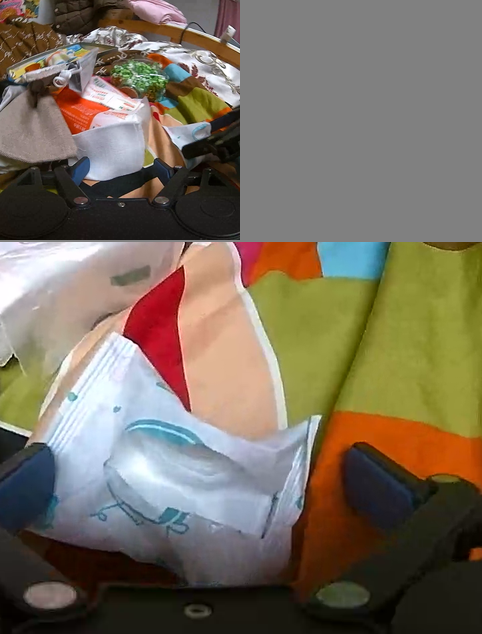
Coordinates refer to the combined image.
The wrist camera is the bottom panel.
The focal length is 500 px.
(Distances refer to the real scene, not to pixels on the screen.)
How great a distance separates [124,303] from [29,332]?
0.040 m

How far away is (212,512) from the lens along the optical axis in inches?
5.36

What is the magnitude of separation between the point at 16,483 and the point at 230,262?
132 millimetres

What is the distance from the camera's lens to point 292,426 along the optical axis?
17.7 cm

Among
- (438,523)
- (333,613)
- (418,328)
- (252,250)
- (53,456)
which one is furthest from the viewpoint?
(252,250)

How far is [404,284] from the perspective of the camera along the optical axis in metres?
0.181

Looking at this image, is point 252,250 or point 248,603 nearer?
point 248,603

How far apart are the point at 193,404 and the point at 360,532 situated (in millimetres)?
79

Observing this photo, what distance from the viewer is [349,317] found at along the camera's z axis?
0.650 ft

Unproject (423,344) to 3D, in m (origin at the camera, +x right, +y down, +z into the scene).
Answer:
(0.067, -0.032, 0.171)

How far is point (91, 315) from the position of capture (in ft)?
0.612

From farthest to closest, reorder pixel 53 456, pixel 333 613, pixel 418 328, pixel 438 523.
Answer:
pixel 418 328 → pixel 53 456 → pixel 438 523 → pixel 333 613

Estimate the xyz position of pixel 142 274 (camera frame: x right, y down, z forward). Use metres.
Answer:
(-0.039, -0.064, 0.186)

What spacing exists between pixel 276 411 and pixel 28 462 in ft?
0.313

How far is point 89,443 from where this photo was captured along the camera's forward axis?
140 mm

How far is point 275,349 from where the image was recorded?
18.9cm

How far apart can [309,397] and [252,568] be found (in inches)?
2.97

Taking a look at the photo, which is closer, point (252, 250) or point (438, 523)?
point (438, 523)

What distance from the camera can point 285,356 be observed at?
0.622 ft

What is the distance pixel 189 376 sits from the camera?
7.22 inches

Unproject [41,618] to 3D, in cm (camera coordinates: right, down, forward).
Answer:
(-2.4, 2.4, 5.6)

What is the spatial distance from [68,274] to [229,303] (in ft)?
0.213
